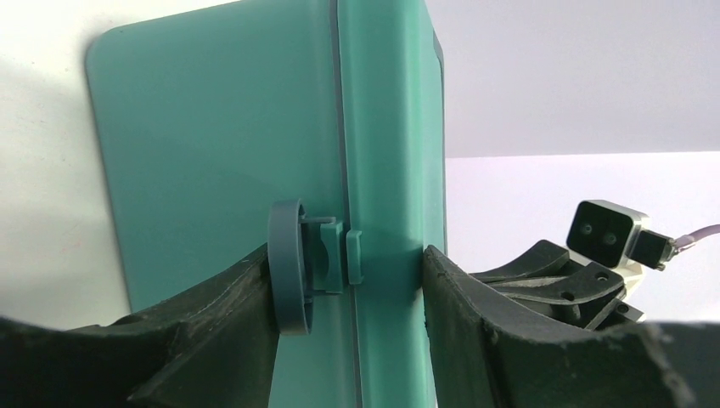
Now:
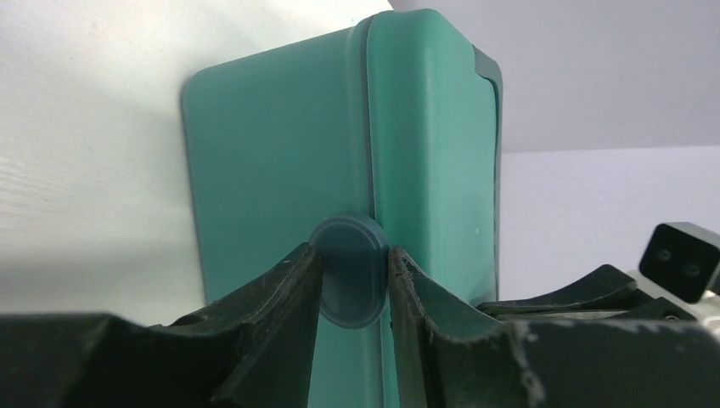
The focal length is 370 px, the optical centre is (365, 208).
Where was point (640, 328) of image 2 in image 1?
on the gripper
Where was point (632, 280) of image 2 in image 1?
[566, 251]
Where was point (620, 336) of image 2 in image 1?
on the gripper
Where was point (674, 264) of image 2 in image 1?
[595, 236]
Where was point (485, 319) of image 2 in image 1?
on the gripper
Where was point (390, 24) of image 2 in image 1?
out of view
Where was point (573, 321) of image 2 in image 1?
on the gripper
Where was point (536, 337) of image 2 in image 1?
on the gripper
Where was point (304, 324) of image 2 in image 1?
on the gripper
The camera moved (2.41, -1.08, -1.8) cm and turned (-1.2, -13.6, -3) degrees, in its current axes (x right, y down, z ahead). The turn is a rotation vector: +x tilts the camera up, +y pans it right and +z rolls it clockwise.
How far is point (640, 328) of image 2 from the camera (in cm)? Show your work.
Same point in image 1: it moves with the camera, so can't triangulate
Depth by eye ≈ 3.3 cm
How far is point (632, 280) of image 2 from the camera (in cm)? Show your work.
Same point in image 1: (566, 251)
Lens distortion: small
Corrected for the turn = (566, 251) rotated by (1.2, 13.6, 3) degrees = (696, 265)
Shift in x = 696 - 632 = 64 px
Pixels from centre = 696 - 365 = 331 px
Depth = (focal length * move right - pixels from centre * move ahead) / shift = (370 * 2.41 - 331 * (-1.8)) / 64 = (891.7 - (-595.8)) / 64 = 1487.5 / 64 = 23.2 cm
